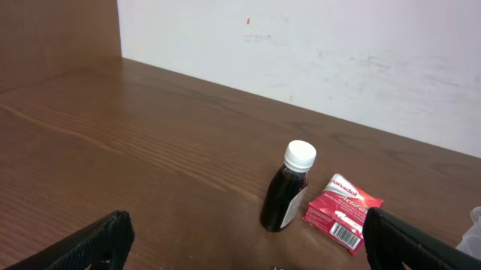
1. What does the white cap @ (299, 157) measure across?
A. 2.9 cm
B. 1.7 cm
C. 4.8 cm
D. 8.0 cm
A. 2.9 cm
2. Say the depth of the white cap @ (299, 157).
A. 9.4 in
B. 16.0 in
A. 9.4 in
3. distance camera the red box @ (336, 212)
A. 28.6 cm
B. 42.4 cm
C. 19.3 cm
A. 28.6 cm
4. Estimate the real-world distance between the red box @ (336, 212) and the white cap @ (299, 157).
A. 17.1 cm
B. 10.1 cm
B. 10.1 cm
